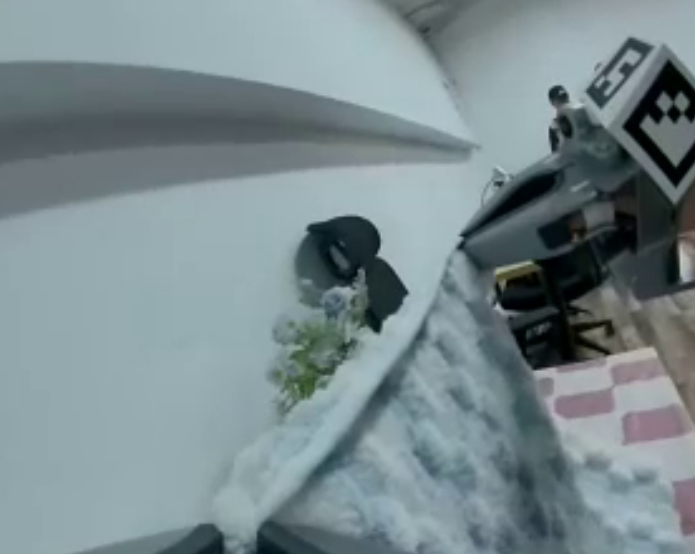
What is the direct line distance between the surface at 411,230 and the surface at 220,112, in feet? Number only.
4
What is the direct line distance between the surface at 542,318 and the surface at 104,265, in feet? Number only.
4
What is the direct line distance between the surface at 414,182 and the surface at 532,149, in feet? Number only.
9
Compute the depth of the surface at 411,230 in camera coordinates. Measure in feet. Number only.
6
